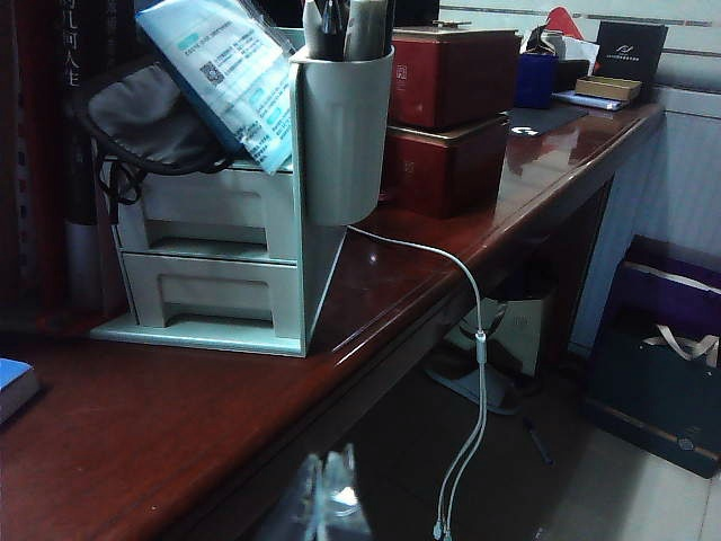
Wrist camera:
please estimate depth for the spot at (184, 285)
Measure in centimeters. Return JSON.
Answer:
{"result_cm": 34.1}
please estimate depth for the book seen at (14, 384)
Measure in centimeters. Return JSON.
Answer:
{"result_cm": 29.5}
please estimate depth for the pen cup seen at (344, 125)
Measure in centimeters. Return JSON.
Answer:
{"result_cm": 28.9}
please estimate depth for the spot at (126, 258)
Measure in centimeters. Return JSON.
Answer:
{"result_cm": 33.0}
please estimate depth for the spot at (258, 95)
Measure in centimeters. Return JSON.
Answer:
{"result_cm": 28.9}
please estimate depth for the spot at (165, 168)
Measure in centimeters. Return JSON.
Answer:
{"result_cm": 27.7}
